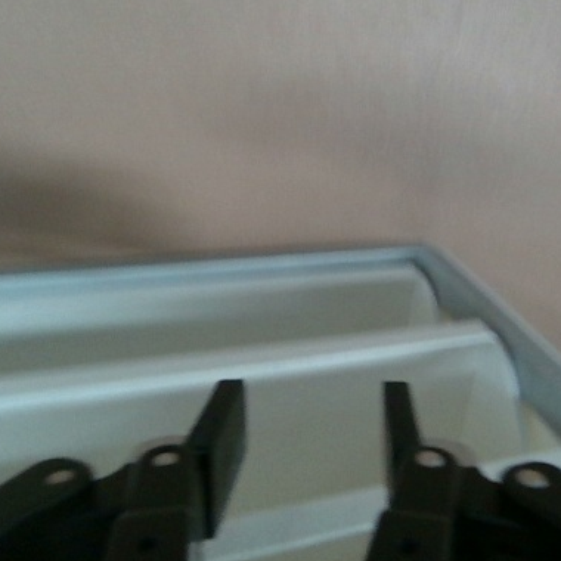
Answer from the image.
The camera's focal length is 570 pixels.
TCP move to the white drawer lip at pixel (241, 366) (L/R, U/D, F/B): left 29 millimetres / up 5 millimetres / forward 43 millimetres
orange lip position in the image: not in this picture
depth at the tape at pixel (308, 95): not in this picture
